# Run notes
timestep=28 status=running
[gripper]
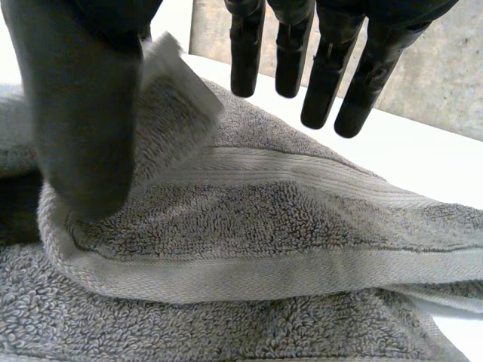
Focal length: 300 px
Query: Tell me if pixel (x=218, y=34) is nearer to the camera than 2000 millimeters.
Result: Yes
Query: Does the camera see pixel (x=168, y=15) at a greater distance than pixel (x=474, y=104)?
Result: Yes
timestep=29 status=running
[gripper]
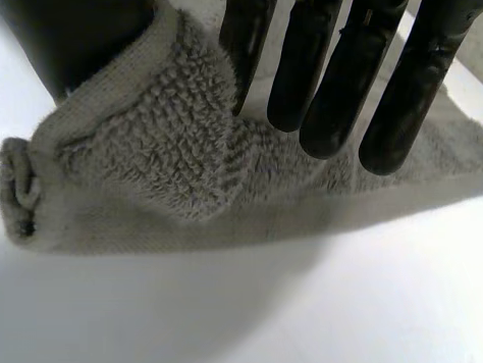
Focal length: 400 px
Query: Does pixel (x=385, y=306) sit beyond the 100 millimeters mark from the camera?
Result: Yes
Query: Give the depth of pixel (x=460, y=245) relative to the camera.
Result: Approximately 215 millimeters
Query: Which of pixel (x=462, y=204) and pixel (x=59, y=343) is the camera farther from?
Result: Pixel (x=462, y=204)
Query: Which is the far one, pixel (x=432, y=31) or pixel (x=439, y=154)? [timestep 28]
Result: Pixel (x=432, y=31)
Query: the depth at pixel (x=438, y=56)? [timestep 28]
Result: Approximately 539 millimeters
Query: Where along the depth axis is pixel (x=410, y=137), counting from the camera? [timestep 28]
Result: Approximately 466 millimeters
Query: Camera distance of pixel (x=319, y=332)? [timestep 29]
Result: Approximately 143 millimeters
